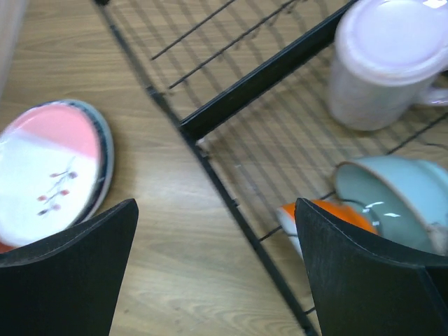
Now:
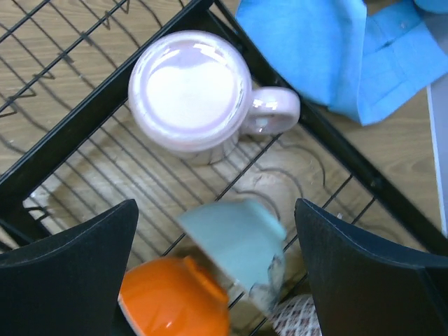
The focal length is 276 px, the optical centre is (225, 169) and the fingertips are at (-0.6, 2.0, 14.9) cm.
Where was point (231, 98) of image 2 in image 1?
[440, 39]
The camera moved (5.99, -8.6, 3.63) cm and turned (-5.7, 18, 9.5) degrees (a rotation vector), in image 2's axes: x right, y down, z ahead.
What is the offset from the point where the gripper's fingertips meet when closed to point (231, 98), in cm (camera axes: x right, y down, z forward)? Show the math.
Match in image 1: (440, 39)
Lens distortion: small
With the camera's turn undone = (440, 39) rotated by (5.7, -18, -9.5) degrees = (310, 4)
Disparity in y = 4 − 98 = -94 px
Pixels from centre = 4 − 169 = -165 px
Depth = (focal length × move down − pixels from centre × move ahead) ÷ disparity = (276 × (-8.6) − (-165) × 3.63) ÷ (-94) = (-2373.6 − (-598.95)) ÷ (-94) = -1774.65 ÷ (-94) = 18.9 cm
Right of the camera = (x − centre x) × depth ÷ focal length = (231 − 225) × 18.9 ÷ 276 = 0.4 cm
Down from the camera = (y − centre y) × depth ÷ focal length = (98 − 169) × 18.9 ÷ 276 = -4.9 cm
Offset = (right, down, depth) − fingertips = (0.4, -4.9, 18.9) − (-0.6, 2.0, 14.9) = (1.0, -6.9, 4.0) cm
If I closed now, would that point be between the fingertips? no
